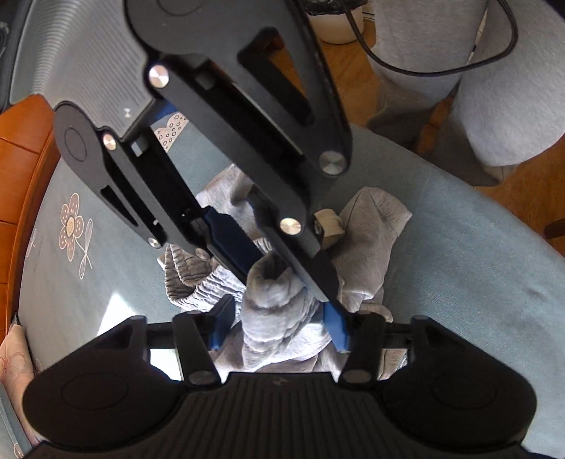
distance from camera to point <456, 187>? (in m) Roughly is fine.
0.23 m
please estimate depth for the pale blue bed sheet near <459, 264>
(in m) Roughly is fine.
0.22 m
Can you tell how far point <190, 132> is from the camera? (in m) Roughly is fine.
0.38 m
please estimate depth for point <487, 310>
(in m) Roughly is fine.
0.20 m
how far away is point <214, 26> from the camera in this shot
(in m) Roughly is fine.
0.05 m
